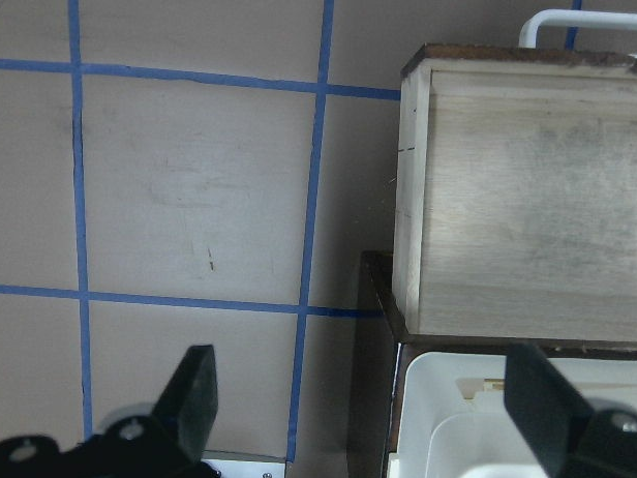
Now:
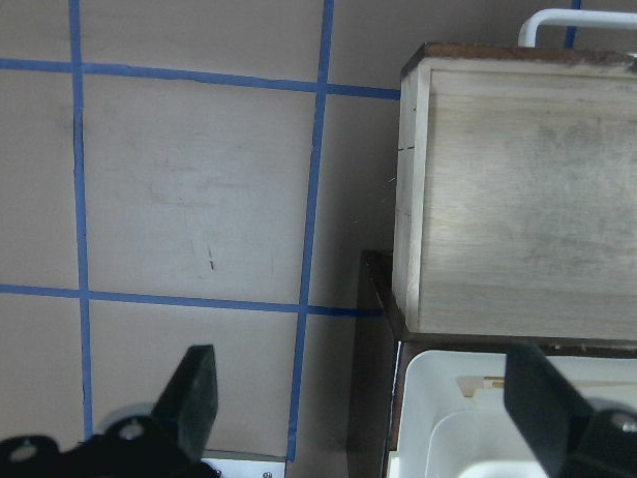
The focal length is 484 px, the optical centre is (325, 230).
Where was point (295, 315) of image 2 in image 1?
[295, 315]
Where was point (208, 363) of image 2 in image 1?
on the gripper
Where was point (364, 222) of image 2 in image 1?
[364, 223]
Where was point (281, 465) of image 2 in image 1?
[281, 466]
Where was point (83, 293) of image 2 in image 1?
[83, 294]
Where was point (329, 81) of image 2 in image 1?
[329, 81]
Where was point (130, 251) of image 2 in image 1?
[130, 252]
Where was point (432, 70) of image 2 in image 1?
[432, 71]
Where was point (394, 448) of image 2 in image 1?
[394, 450]
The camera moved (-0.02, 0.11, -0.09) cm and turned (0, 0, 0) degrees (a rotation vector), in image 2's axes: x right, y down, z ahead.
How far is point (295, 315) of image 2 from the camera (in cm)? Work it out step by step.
Same point in image 1: (295, 315)
Lens distortion: small
Corrected for the turn = (295, 315) rotated by (0, 0, 0) degrees = (295, 315)
Shift in x = 295 - 295 = 0 px, too small to triangulate
Depth: about 53.9 cm
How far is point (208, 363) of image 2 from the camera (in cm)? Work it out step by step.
Same point in image 1: it moves with the camera, so can't triangulate
Depth: about 13.6 cm
